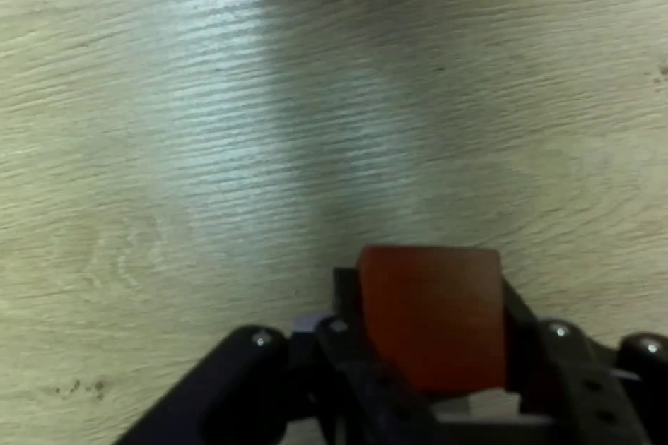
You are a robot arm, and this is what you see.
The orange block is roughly 1.5 inches across.
